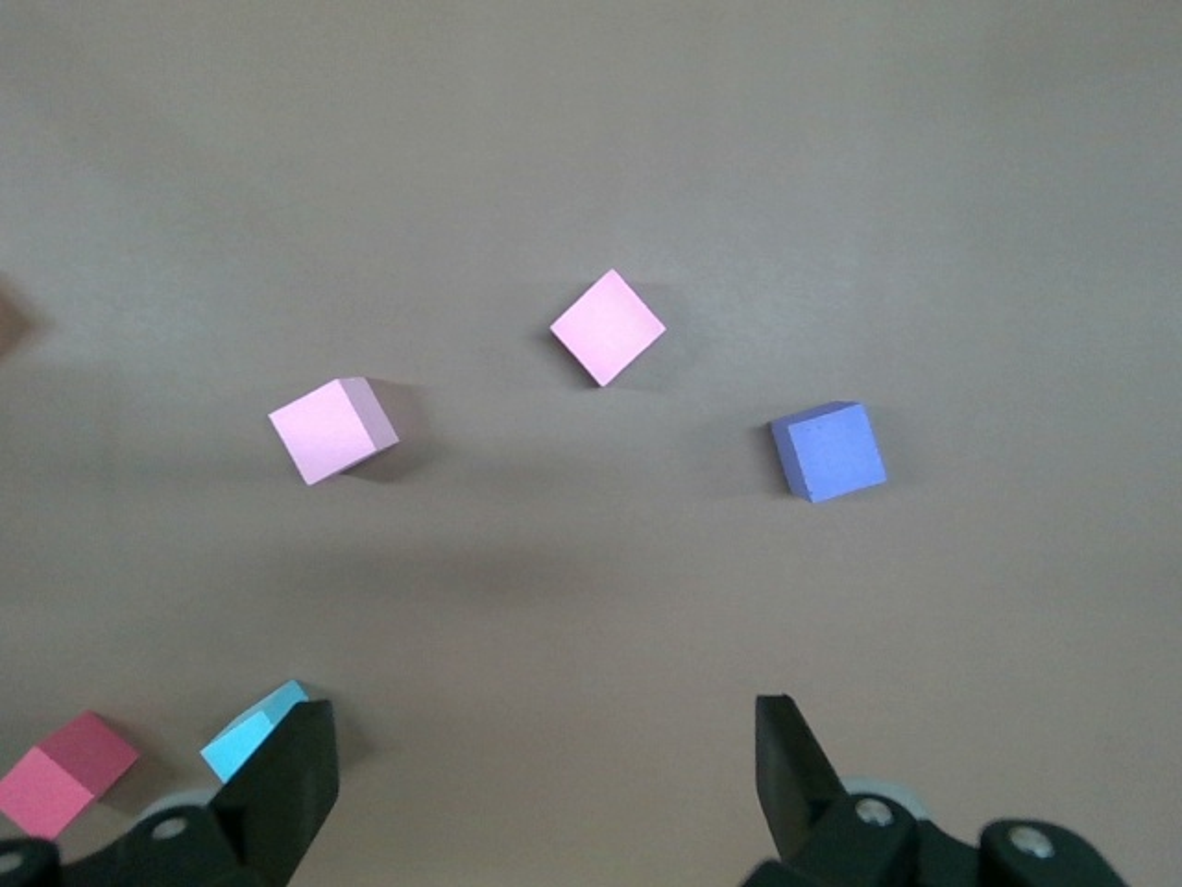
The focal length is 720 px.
Find the true width of the pink block at [610, 328]. Give it in cm. Answer: 6.2 cm
From this photo, how wide is the purple block at [826, 444]? Give it in cm. Answer: 6.8 cm
How far off is the red block at [71, 767] from the purple block at [826, 444]? Give it in cm. Answer: 63.4 cm
